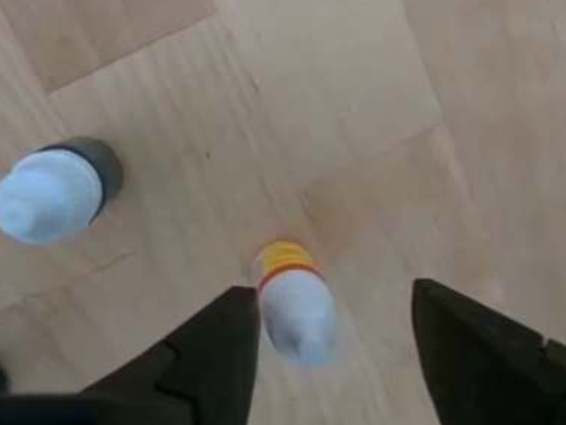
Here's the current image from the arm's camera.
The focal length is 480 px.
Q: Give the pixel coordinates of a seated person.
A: The camera can't see the seated person from here.
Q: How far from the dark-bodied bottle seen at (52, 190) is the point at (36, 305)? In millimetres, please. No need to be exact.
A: 57 mm
